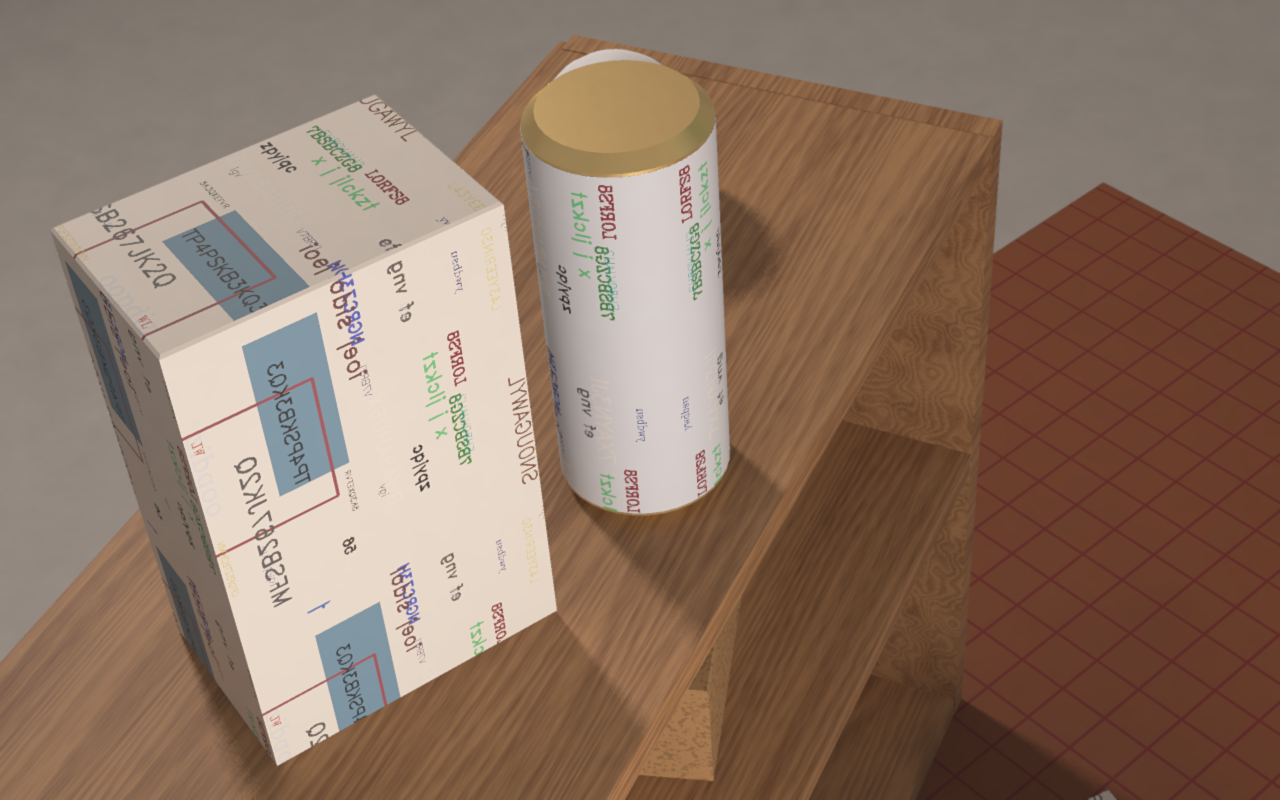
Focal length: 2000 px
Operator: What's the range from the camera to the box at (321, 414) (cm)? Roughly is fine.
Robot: 49 centimeters
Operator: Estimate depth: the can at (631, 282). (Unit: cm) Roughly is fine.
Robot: 54 centimeters
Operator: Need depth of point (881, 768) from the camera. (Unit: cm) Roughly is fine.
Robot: 94 centimeters
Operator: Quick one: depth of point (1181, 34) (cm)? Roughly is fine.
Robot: 269 centimeters
